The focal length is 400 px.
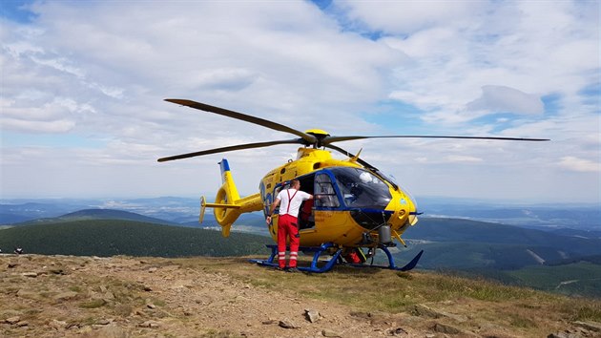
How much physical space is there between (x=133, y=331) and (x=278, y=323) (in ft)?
7.11

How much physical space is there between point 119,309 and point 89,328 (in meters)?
1.15

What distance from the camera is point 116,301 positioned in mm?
7445

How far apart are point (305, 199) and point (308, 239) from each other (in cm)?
152

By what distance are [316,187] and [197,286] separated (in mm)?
5299

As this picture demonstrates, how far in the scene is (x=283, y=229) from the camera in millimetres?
12914

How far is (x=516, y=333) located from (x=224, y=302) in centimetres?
518

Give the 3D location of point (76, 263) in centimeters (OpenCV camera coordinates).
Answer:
(-711, 299, 1284)

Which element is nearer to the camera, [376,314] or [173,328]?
[173,328]

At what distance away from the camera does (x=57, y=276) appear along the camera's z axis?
980 centimetres

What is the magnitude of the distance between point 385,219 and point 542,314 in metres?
5.23

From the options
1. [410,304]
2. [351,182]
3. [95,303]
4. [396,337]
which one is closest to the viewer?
[396,337]

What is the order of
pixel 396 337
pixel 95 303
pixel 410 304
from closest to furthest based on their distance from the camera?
pixel 396 337 < pixel 95 303 < pixel 410 304

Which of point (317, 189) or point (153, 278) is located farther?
point (317, 189)

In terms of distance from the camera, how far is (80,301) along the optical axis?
727 cm

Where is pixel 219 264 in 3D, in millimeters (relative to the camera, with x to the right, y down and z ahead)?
(-2759, 3281, 13820)

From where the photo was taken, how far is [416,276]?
11633mm

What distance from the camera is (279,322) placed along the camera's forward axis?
6.50 meters

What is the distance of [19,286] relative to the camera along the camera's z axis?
26.5 ft

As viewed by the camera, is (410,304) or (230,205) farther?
(230,205)

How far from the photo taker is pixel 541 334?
6.36 metres

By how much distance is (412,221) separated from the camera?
511 inches

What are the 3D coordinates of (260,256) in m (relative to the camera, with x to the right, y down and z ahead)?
(-1.87, 4.13, 19.09)
